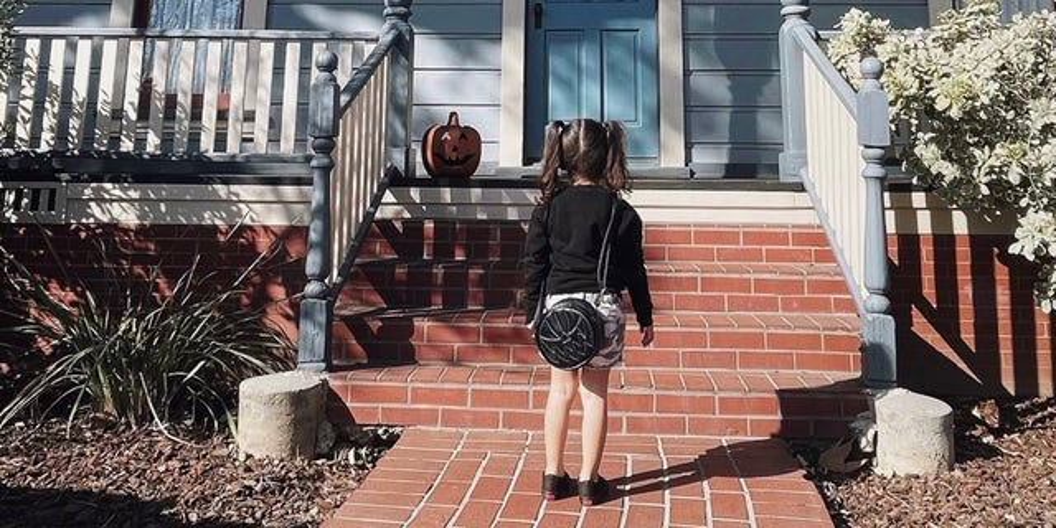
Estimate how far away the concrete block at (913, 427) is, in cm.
260.2
